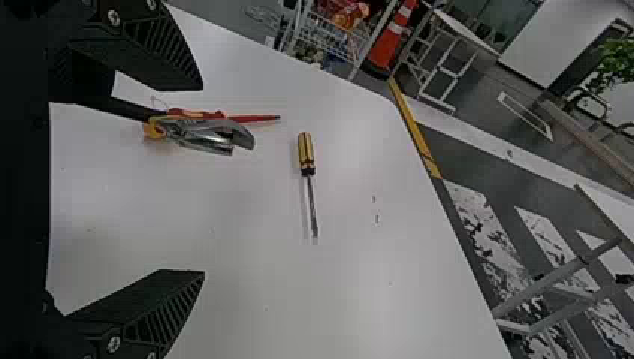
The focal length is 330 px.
### Is the camera closer to the spot at (380,120) than to the spot at (477,219)?
yes

### What's the range from the camera to the spot at (169,123)? Roughly is fine. Reply in plain English.
The camera is separated from the spot at (169,123) by 0.2 meters.

### Next, the distance between the spot at (169,123) and the spot at (533,281). Roughly is fine. Reply in plain English.
A straight line from the spot at (169,123) to the spot at (533,281) would be 2.2 meters long.

